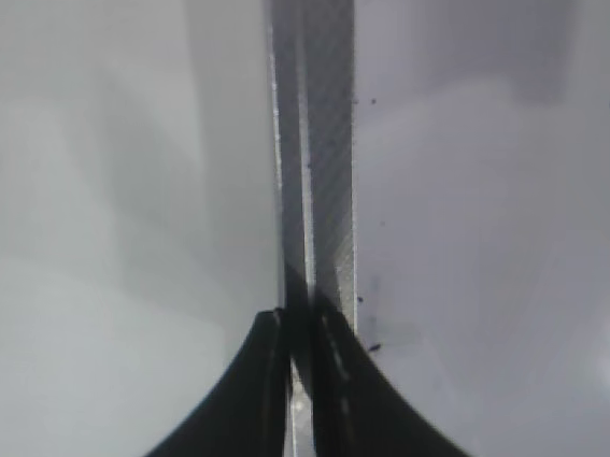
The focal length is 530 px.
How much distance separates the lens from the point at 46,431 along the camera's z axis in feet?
0.461

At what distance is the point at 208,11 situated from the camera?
0.108 metres

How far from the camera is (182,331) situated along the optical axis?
0.432 ft

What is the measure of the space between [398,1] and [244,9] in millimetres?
32

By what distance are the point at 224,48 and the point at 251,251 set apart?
48mm

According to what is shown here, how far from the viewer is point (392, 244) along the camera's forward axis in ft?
0.424

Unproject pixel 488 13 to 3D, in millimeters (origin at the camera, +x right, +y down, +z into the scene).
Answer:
(37, -44, 108)

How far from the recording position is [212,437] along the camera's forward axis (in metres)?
0.072

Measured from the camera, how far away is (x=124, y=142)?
0.383ft

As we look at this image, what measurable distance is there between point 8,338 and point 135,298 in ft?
0.114

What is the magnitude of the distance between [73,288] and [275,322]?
0.175 feet

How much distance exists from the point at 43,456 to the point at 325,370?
9.6 cm

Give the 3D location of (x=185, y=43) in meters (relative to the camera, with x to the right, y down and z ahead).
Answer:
(-0.025, -0.039, 0.110)

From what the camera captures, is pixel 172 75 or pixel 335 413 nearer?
pixel 335 413

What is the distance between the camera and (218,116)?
0.119m

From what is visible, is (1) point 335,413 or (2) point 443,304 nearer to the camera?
(1) point 335,413

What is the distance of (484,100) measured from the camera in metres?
0.114

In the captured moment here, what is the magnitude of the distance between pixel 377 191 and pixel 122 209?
6.0cm

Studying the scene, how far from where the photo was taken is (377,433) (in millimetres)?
74

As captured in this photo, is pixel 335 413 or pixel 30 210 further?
pixel 30 210

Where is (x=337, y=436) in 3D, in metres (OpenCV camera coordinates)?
(0.004, 0.029, 0.074)
